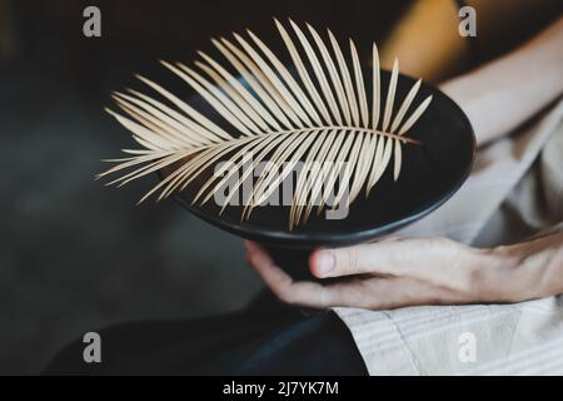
<question>Camera distance of the black ceramic plate at (385, 196)?</question>
<answer>The depth is 653 mm.</answer>
<question>Give me the depth of the dried palm leaf at (270, 123).</question>
<answer>I'd say 675 mm.</answer>
<question>Depth estimate for the spot at (549, 134), please.</question>
<answer>Maybe 752 mm.</answer>
<question>Could you work out the distance between the spot at (260, 251) and the dried palm leaf at (270, 123)?</question>
<answer>I'd say 106 mm.</answer>
<question>Estimate how far the spot at (527, 310) lies from the black ceramic plate at (385, 196) in the physical scene.</question>
<answer>123 mm</answer>
<question>Are the camera and the spot at (260, 251) separated by more than 1000 mm?</question>
<answer>no</answer>
<question>What's the depth of the spot at (506, 88) in this frame?</question>
<answer>767 mm or so.</answer>
<question>Give me the range from the camera to the spot at (527, 310).</question>
<answer>Around 651 mm.</answer>
